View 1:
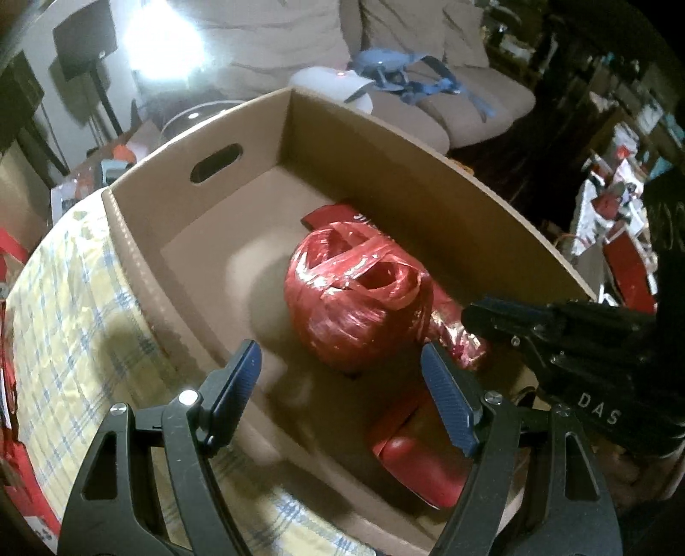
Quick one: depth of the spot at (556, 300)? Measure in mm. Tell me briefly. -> Roughly 178 millimeters.
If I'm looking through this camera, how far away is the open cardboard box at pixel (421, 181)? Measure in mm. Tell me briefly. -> Somewhere near 223 millimeters.
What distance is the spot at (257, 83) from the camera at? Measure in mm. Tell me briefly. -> 540 millimeters, roughly.
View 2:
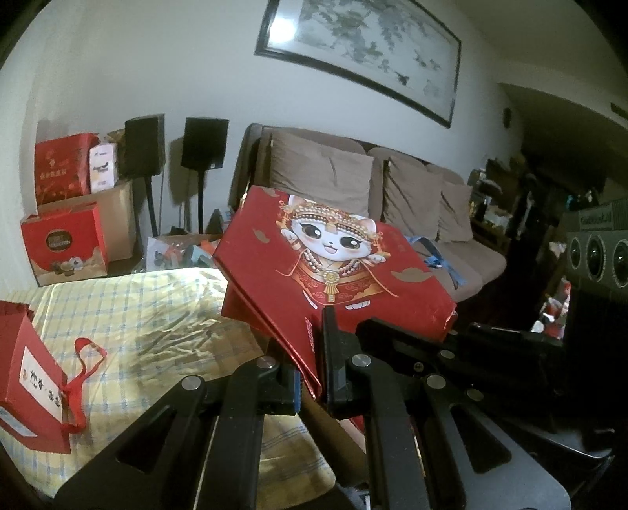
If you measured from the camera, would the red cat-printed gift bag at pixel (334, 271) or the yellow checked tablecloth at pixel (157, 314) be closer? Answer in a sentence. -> The red cat-printed gift bag is the nearer one.
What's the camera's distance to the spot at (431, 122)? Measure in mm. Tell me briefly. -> Roughly 1558 millimeters from the viewpoint.
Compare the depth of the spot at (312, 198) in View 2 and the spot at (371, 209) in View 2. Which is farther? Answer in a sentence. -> I'd go with the spot at (371, 209) in View 2.
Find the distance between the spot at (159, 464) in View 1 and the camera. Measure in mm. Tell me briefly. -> Around 105 millimeters.
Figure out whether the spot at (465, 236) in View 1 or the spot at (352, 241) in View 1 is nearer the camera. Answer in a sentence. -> The spot at (352, 241) in View 1 is closer.
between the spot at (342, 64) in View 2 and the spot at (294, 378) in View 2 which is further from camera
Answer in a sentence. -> That would be the spot at (342, 64) in View 2.
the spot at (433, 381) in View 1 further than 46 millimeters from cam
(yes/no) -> Yes
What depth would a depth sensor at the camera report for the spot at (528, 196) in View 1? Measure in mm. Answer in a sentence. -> The spot at (528, 196) in View 1 sits about 1123 millimeters away.
